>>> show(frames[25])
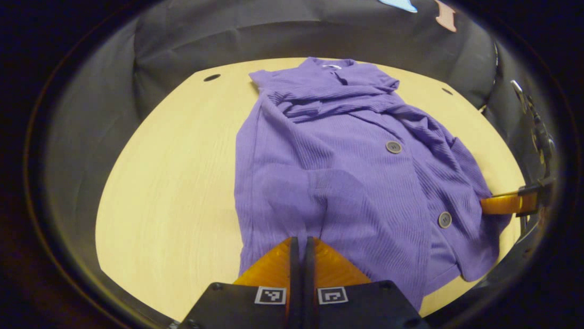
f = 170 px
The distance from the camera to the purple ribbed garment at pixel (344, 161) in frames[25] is 19.1 cm.
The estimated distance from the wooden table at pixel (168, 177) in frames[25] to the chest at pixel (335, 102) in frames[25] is 29.0 cm.
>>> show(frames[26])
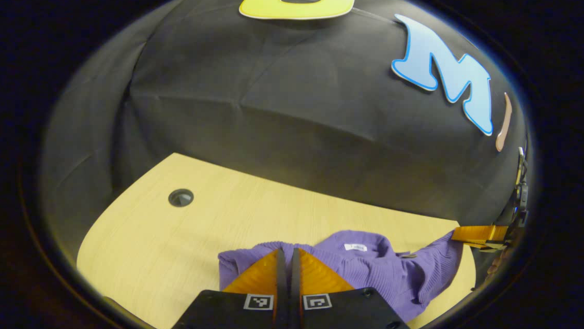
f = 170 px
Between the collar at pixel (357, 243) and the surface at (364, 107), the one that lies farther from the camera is the surface at (364, 107).
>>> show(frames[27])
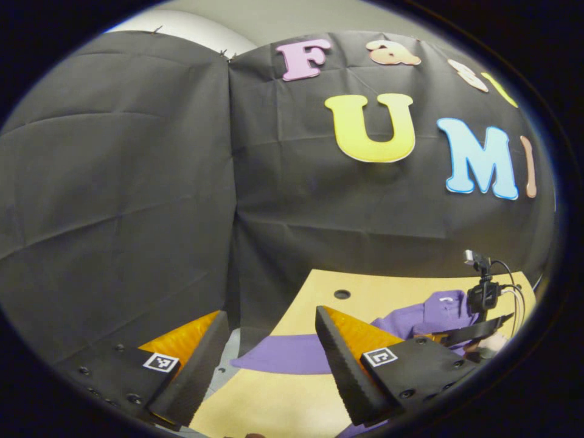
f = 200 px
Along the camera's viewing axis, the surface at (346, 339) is 9.2 cm out.
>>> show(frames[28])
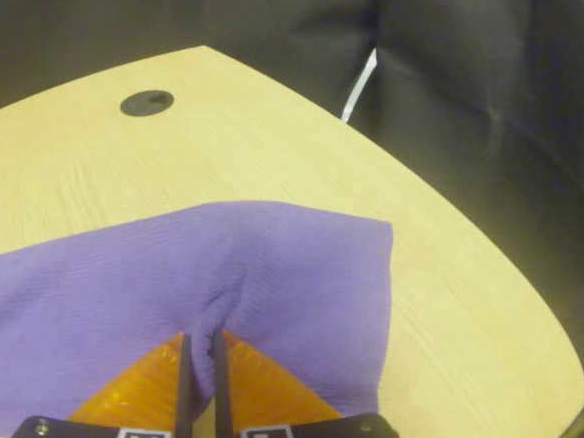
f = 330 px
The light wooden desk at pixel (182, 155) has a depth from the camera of 20.8 cm.
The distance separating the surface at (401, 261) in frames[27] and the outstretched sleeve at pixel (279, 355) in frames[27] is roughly 59.8 cm.
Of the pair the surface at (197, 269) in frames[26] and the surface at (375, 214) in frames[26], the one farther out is the surface at (375, 214) in frames[26].
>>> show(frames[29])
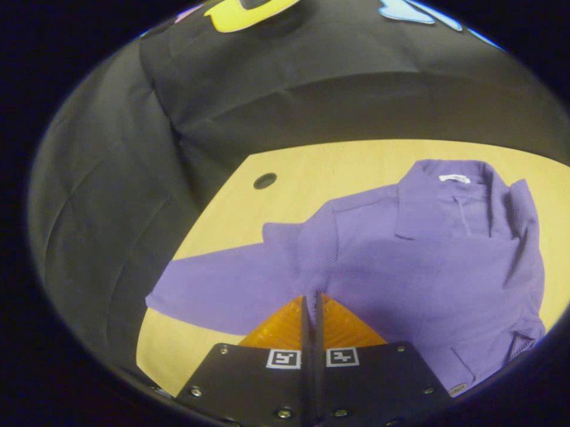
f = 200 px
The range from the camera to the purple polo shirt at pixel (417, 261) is 16.1 cm.
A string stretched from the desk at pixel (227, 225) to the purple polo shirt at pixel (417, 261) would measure 31.7 cm.
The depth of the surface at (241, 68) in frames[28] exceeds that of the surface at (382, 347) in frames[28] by 18.3 cm.
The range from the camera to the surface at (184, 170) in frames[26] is 37.6 cm.
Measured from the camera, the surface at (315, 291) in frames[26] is 6.5 cm away.
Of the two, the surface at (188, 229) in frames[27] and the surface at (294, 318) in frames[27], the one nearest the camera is the surface at (294, 318) in frames[27].
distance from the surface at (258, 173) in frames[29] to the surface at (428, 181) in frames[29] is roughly 36.1 cm
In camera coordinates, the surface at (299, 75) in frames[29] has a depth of 29.9 cm.
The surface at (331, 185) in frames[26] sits 41.4 cm from the camera.
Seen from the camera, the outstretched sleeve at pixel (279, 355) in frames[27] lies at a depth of 34.7 cm.
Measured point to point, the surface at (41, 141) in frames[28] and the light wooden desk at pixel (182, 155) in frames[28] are 13.8 cm apart.
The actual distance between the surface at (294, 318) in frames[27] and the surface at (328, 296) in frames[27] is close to 15.8 cm.
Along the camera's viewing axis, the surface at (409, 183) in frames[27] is 63.6 cm out.
